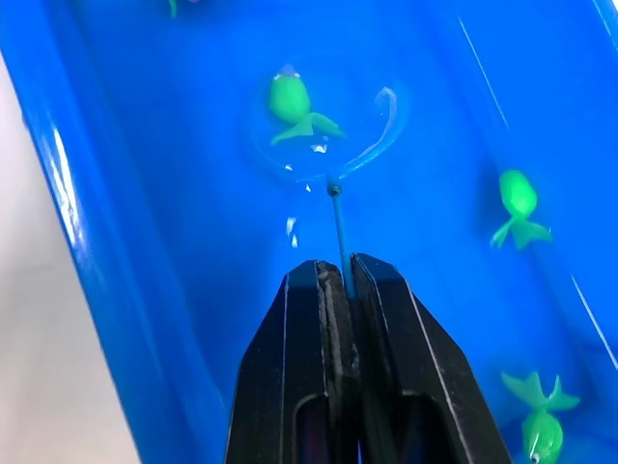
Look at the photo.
[request] How far is point <156, 48> from me, looking through this camera? [centimeters]
[reply] 15.8
[request] Next: point <575, 300> or point <364, 277>, which is closer to the camera?
[reply] point <364, 277>
[request] Which has the lower depth value, point <428, 131> or the green fish at <291, 101>?
[reply] green fish at <291, 101>
[request] Let me know the depth of point <520, 296>. [centimeters]
[reply] 18.2
[request] Which is further into the scene, point <183, 151> or point <421, 31>?
[reply] point <421, 31>
[request] Estimate the distance that separates the green fish at <291, 101> and point <421, 31>. [centimeters]
[reply] 8.6
[request] Estimate the distance that separates point <183, 151> and point <364, 277>. [centimeters]
[reply] 10.8
[request] What is the direct line distance between point <428, 131> and point <520, 296>? [centimeters]
[reply] 9.1
